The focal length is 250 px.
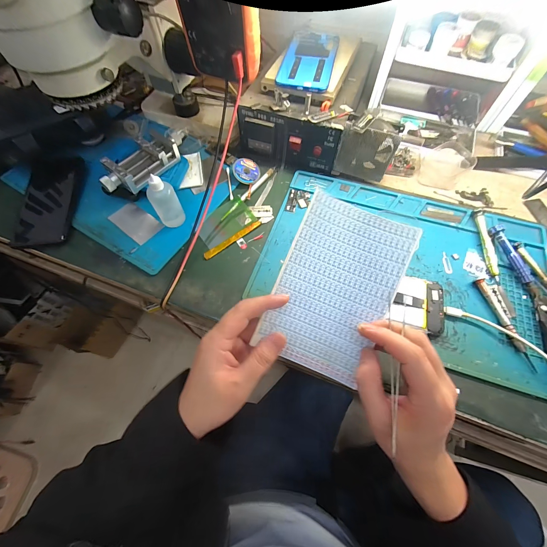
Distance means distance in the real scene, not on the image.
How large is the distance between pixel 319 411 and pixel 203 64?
524 millimetres

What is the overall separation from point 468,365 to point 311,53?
1.636ft

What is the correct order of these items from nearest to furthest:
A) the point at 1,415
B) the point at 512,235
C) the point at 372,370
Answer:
1. the point at 372,370
2. the point at 512,235
3. the point at 1,415

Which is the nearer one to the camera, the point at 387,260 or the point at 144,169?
the point at 387,260

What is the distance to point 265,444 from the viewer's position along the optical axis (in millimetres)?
408

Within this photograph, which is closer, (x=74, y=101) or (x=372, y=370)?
(x=372, y=370)

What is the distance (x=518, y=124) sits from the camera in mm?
458

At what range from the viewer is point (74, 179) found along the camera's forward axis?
0.424 metres

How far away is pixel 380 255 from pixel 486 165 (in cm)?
36.0

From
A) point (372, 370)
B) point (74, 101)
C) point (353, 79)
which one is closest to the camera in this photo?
point (372, 370)

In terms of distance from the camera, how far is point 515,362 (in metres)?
0.289

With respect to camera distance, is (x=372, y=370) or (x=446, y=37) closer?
(x=372, y=370)

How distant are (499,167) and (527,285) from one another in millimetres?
222

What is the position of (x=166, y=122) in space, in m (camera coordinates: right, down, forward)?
(-0.205, -0.290, 0.487)

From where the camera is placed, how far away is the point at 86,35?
249 mm

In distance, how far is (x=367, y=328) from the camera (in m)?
0.221

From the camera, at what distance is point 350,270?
0.852 feet

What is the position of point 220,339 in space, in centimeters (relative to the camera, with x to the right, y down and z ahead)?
(-4.8, 5.9, 22.8)

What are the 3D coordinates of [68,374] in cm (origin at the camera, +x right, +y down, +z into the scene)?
(-78.0, 38.4, 96.7)

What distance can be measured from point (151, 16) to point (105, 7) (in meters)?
0.116

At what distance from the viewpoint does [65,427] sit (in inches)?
37.58

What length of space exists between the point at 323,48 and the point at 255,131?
176 millimetres

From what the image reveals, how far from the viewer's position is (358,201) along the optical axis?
0.401 m
